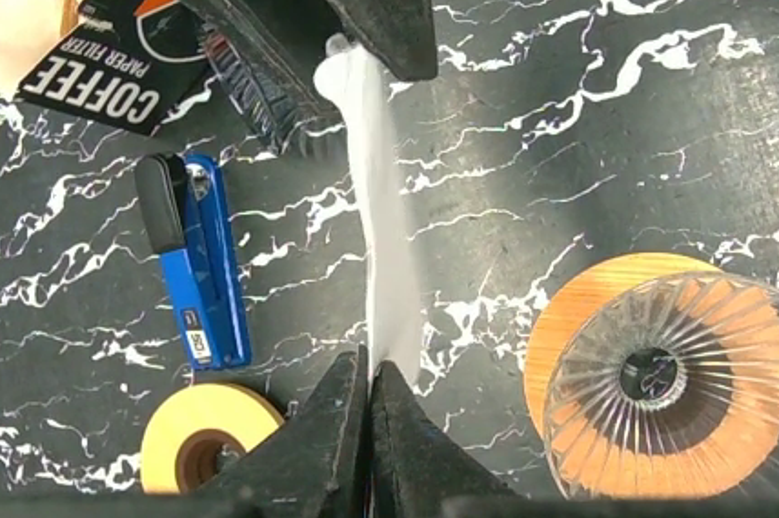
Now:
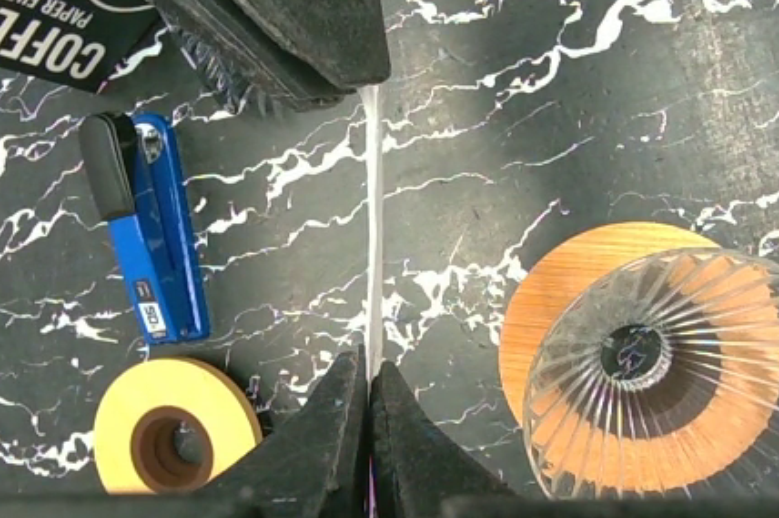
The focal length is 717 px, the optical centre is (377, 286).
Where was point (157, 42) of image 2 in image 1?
[206, 89]
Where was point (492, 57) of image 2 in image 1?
[518, 101]
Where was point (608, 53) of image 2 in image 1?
[628, 97]
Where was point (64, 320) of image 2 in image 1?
[115, 348]
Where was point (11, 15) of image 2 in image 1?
[79, 67]
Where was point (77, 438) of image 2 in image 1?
[124, 460]
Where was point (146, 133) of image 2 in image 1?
[195, 173]
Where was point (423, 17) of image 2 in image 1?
[453, 64]
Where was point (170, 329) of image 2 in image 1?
[214, 356]
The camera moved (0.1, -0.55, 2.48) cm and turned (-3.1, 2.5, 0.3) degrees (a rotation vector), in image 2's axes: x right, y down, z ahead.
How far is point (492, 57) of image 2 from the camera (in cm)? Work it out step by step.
Same point in image 1: (518, 101)
Lens distortion: small
Without the rotation = (518, 101) rotated by (3.1, -2.5, -0.3) degrees = (487, 60)
Disparity in x = 487 - 492 = -5 px, too small to triangulate
Estimated depth ~ 41.1 cm
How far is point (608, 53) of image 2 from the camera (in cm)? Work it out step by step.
Same point in image 1: (628, 97)
Lens distortion: small
Without the rotation = (628, 97) rotated by (3.1, -2.5, -0.3) degrees = (596, 57)
Disparity in x = 596 - 608 = -12 px
Pixels from centre = 596 - 377 = 219 px
Depth = (focal length * move right - pixels from centre * move ahead) / disparity = (717 * 0.1 - 219 * 2.48) / (-12) = (71.7 - 543.12) / (-12) = -471.42 / (-12) = 39.3 cm
